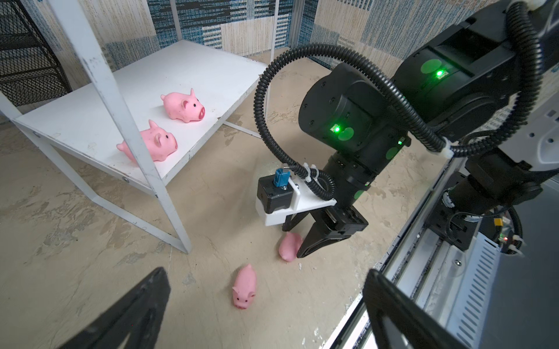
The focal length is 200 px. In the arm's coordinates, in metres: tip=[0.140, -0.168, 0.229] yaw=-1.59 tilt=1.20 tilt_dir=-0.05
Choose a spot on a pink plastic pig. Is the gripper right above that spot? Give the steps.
Pink plastic pig: at (185, 108)
Going straight down, the gripper lands at: (252, 330)
Gap right in the picture ~ -0.092 m
Gap up in the picture ~ 0.177 m
Picture right, in the arm's axes = (cos(yaw), sin(yaw)) = (cos(-1.59), sin(-1.59)) = (-0.019, -1.000)
Picture up, in the arm's axes = (-sin(yaw), cos(yaw)) = (1.000, -0.019)
Move = gap right * picture right + gap up * picture up = -0.092 * (-0.019, -1.000) + 0.177 * (1.000, -0.019) = (0.179, 0.089) m
Goal = tip + move = (0.140, -0.168) + (0.179, 0.089) = (0.319, -0.079) m
Length of the move = sqrt(0.179**2 + 0.089**2) = 0.200 m
Lined up (within 0.02 m)? 0.200 >= 0.02, so no
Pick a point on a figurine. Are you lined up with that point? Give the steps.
Figurine: at (292, 242)
Going straight down, the gripper lands at: (252, 330)
Gap right in the picture ~ 0.058 m
Gap up in the picture ~ 0.102 m
Picture right, in the arm's axes = (cos(yaw), sin(yaw)) = (cos(-1.59), sin(-1.59)) = (-0.019, -1.000)
Picture up, in the arm's axes = (-sin(yaw), cos(yaw)) = (1.000, -0.019)
Move = gap right * picture right + gap up * picture up = 0.058 * (-0.019, -1.000) + 0.102 * (1.000, -0.019) = (0.101, -0.060) m
Goal = tip + move = (0.140, -0.168) + (0.101, -0.060) = (0.241, -0.228) m
Length of the move = sqrt(0.101**2 + (-0.060)**2) = 0.117 m
Lined up (within 0.02 m)? 0.117 >= 0.02, so no
